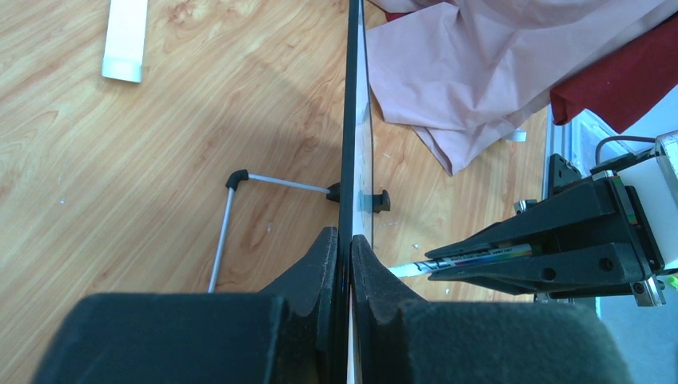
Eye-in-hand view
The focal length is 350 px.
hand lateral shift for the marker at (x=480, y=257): 9.8 cm right
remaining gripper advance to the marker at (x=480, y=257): 4.7 cm
